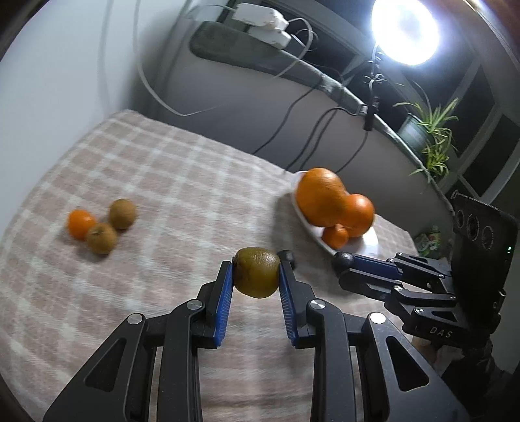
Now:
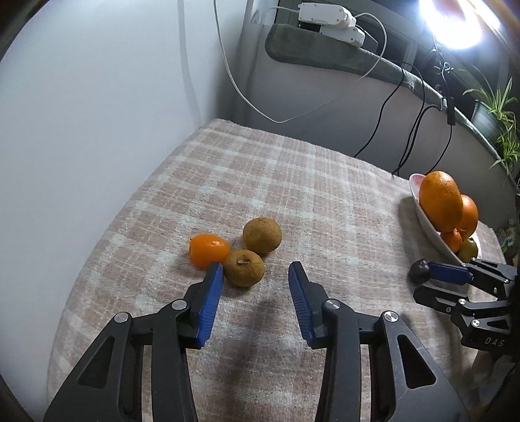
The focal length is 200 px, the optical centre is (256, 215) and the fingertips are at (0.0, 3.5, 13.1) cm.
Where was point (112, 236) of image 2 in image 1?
[23, 211]
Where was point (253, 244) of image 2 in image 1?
[113, 220]
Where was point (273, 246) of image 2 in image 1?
[126, 222]
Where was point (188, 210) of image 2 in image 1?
[76, 191]
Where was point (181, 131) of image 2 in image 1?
[90, 120]
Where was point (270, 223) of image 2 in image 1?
[125, 203]
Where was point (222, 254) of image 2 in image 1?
[90, 226]
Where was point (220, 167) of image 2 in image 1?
[110, 155]
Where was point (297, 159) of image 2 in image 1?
[182, 150]
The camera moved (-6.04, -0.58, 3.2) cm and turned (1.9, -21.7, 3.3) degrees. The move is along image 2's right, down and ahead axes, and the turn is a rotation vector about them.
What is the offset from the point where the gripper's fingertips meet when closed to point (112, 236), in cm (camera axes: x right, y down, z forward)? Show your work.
Match in image 1: (23, 211)
Lens distortion: too large to triangulate
Depth ~ 13.4 cm
Right of the camera ~ -11.9 cm
Down from the camera ~ 1.7 cm
Offset = (right, down, depth) - fingertips = (-11.9, 1.7, 13.4) - (0.0, 3.5, 13.1) = (-11.9, -1.8, 0.3) cm
Between the fingers? no
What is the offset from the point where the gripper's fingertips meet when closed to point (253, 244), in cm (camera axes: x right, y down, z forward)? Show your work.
Match in image 1: (113, 220)
Lens distortion: too large to triangulate
Depth ~ 14.3 cm
Right of the camera = (x - centre x) * depth / focal length = (253 - 256) * 14.3 / 200 = -0.2 cm
Down from the camera = (y - centre y) * depth / focal length = (244 - 215) * 14.3 / 200 = 2.1 cm
Offset = (right, down, depth) - fingertips = (-0.2, 2.1, 14.3) - (0.0, 3.5, 13.1) = (-0.2, -1.4, 1.2) cm
Between the fingers? no
